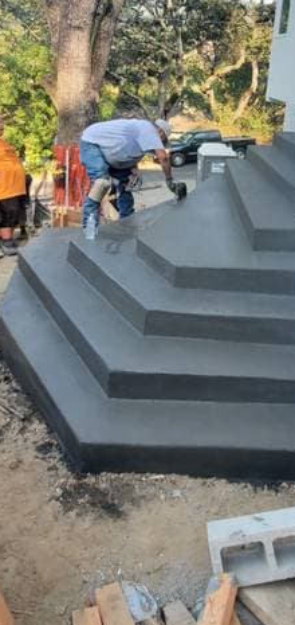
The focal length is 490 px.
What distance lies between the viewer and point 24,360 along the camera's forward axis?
357 cm

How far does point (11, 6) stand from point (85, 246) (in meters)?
15.4

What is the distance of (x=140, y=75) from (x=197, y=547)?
18.9m

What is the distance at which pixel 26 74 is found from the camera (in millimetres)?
11394

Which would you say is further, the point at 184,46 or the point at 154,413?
the point at 184,46

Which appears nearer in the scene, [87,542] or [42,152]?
[87,542]

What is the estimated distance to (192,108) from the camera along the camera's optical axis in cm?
2350

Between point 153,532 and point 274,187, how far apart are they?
3.17 m

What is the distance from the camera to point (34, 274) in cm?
428

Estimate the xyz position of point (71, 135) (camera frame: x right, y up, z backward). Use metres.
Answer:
(-1.46, 3.40, -8.86)

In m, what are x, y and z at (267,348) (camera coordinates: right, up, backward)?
(0.75, -0.20, -3.12)

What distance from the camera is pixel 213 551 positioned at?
2.16 m

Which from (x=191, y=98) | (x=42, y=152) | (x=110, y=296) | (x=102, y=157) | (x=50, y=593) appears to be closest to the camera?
(x=50, y=593)

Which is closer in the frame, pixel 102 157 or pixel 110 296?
pixel 110 296

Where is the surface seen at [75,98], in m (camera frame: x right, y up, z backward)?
(-1.39, 4.09, -8.72)

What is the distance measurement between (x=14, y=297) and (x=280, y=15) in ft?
20.9

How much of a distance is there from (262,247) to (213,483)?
1568 mm

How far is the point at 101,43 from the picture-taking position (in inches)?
354

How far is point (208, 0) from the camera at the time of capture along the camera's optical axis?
54.6 feet

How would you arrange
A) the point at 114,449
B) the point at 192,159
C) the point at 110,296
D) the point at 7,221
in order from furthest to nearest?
1. the point at 192,159
2. the point at 7,221
3. the point at 110,296
4. the point at 114,449

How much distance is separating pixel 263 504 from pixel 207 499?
29cm

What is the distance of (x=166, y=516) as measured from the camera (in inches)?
106

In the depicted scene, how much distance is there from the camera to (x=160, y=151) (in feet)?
15.0
